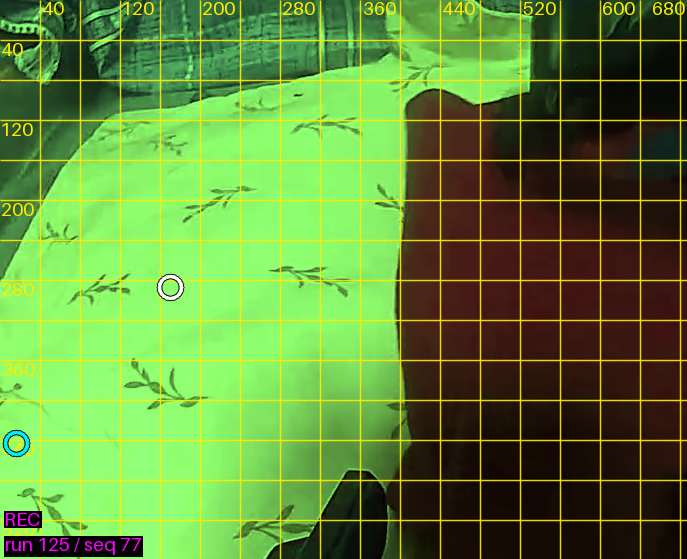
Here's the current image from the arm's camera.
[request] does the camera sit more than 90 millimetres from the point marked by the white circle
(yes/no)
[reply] Yes.
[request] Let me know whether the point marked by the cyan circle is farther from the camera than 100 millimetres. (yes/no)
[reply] Yes.
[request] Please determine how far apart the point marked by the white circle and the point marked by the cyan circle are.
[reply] 68 millimetres.
